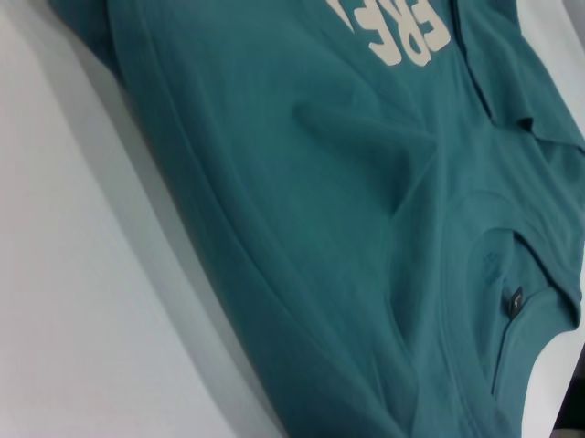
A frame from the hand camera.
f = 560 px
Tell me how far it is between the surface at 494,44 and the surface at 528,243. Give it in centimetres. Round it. Straight line: 15 cm.
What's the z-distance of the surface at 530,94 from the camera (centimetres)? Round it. The surface at 530,94 sits about 42 cm away.
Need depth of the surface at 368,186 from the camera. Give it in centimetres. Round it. Roughly 24 cm from the viewpoint.
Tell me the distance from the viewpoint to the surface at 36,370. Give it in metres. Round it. Around 0.13 m.
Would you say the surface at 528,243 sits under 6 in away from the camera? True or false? false
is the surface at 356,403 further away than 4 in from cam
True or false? true
